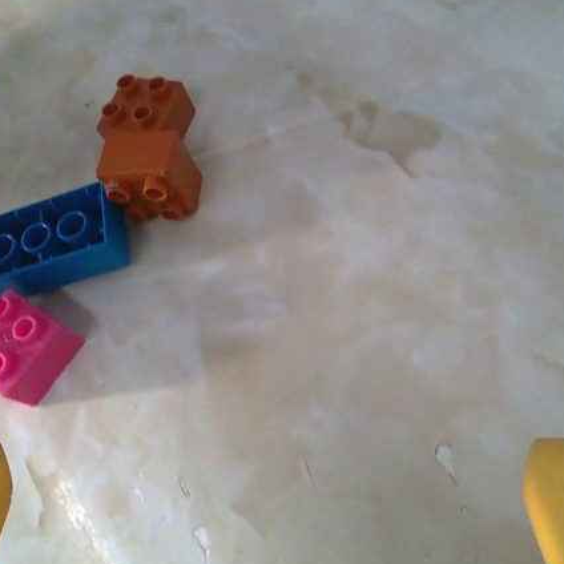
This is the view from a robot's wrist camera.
- Turning the picture 90 degrees clockwise into portrait, which half would hold the long blue brick located at (61, 240), the bottom or top?
- top
- To measure how far the orange-brown brick located at (148, 170) is from the gripper, holding the tape's zero end at the gripper, which way would the tape run as seen from the camera, left or right?
- left
- Putting the orange-brown brick located at (148, 170) and the studs-up pink brick located at (17, 349) in a lunchbox without changing their sideways order in the image, on which side does the studs-up pink brick located at (17, 349) end up: left or right?
- left
- If the gripper is at the image centre, which way, right or left, must it move in the image to get away from the studs-up pink brick located at (17, 349)?
- right
- To spot the long blue brick located at (61, 240) near the beginning of an edge-to-edge sweep of the photo, should the sweep begin at the right or left edge?
- left
